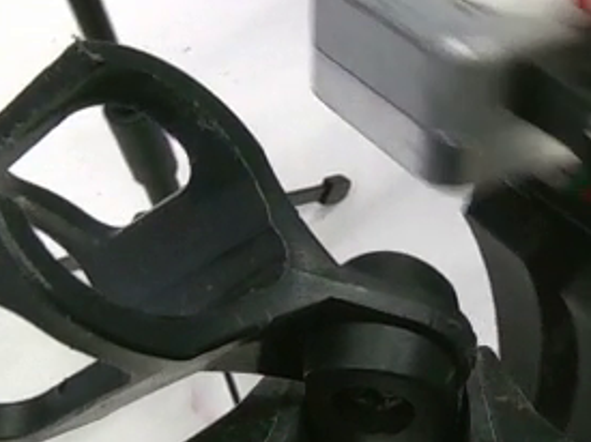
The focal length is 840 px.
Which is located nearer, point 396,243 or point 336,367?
point 336,367

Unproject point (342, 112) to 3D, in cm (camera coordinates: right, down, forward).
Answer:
(0.8, -1.7, 13.6)

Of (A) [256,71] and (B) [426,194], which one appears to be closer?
(B) [426,194]

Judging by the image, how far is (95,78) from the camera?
97 mm

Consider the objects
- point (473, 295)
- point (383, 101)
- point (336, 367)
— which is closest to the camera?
point (336, 367)

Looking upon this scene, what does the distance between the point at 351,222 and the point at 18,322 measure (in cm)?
18.2

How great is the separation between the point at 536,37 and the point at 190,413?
34.6 centimetres

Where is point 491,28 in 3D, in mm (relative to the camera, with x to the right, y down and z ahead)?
(26, -25, 109)

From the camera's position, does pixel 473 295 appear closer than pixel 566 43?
No

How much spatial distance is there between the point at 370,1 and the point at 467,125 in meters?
0.024

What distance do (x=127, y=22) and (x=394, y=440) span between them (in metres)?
0.513

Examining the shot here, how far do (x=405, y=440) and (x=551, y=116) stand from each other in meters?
0.049

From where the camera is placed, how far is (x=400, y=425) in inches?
4.33

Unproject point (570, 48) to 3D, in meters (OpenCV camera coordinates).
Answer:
(0.036, -0.023, 0.106)

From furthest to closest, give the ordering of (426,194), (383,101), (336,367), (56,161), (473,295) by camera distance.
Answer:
(56,161) > (426,194) > (473,295) > (383,101) > (336,367)

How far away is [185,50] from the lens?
56.3cm

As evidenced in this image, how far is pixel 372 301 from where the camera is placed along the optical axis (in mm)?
104

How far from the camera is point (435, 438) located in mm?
112

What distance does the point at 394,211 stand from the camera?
18.74 inches

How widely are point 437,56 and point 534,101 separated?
0.58 inches

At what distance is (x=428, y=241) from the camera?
18.19 inches

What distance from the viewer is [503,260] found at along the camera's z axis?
0.173 m

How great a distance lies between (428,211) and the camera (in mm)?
473
